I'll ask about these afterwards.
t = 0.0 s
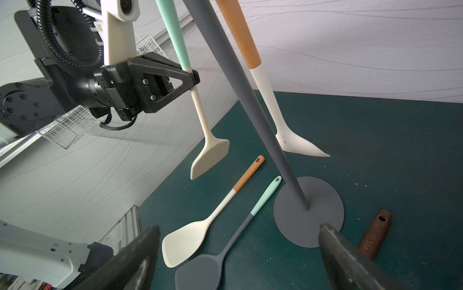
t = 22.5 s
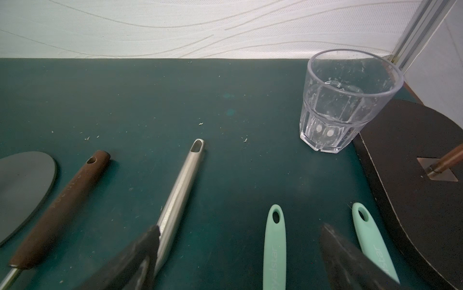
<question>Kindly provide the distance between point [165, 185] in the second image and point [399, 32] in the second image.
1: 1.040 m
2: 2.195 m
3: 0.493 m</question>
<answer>3</answer>
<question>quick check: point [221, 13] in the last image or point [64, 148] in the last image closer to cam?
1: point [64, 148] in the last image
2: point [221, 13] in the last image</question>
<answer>1</answer>
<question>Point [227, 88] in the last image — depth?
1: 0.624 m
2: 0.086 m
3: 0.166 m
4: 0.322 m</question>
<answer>4</answer>
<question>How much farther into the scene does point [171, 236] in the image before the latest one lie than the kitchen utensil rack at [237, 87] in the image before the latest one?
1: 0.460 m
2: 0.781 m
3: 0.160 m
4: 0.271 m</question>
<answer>4</answer>
